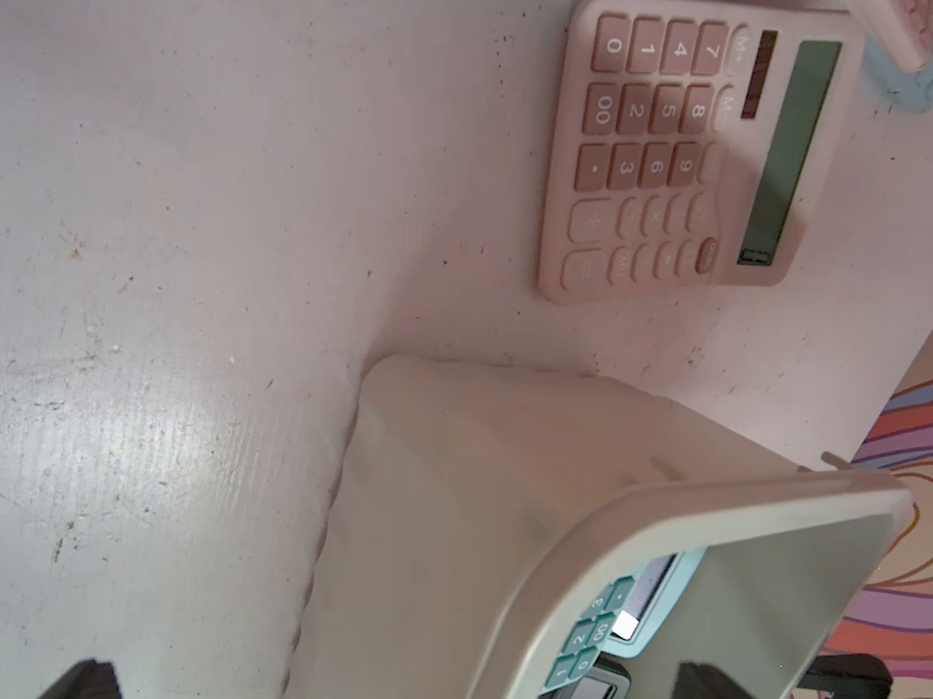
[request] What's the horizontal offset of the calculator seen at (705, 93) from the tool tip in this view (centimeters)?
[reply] Right: 12.2 cm
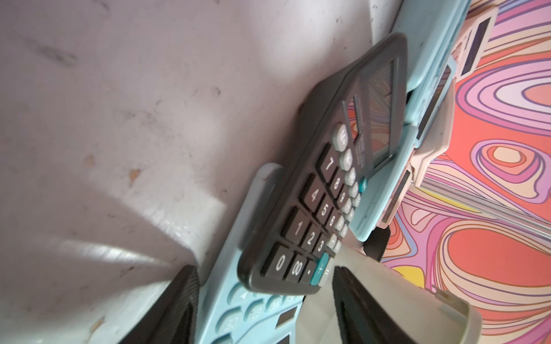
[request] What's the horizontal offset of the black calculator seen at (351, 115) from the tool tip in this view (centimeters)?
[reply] Right: 3.8 cm
